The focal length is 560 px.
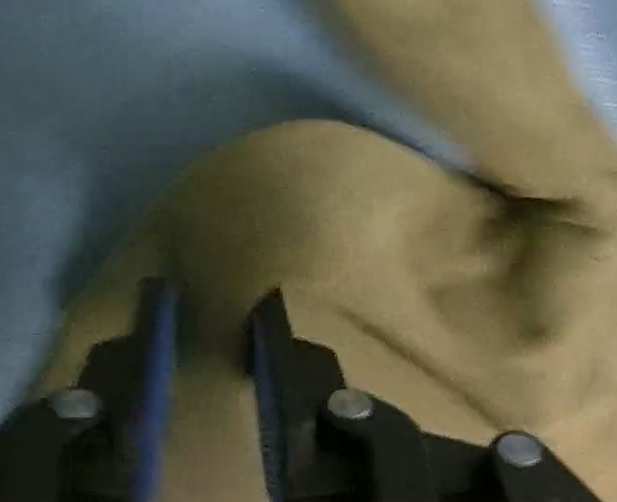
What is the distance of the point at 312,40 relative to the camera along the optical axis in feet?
0.731

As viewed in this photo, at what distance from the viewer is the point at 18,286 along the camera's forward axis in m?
0.168

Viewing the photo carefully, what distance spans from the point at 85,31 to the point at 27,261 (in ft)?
0.269

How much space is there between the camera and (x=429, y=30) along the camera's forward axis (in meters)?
0.232

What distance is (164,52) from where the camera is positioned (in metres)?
0.189

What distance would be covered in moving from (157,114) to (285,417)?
13.7 centimetres

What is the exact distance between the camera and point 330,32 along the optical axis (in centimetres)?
22.8

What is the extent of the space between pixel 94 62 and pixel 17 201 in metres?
0.055

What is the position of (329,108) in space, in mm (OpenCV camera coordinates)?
(9, -59, 230)

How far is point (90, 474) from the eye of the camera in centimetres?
7.0

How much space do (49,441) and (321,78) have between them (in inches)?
7.51

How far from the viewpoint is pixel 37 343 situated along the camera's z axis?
17.4cm

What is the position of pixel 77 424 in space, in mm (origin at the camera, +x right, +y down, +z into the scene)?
(-32, 26, 73)

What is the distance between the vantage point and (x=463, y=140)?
9.79 inches

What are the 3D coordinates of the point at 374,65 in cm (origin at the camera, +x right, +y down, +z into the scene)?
(3.1, -8.0, 23.8)

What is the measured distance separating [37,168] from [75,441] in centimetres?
12.5

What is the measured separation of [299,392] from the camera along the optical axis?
90mm
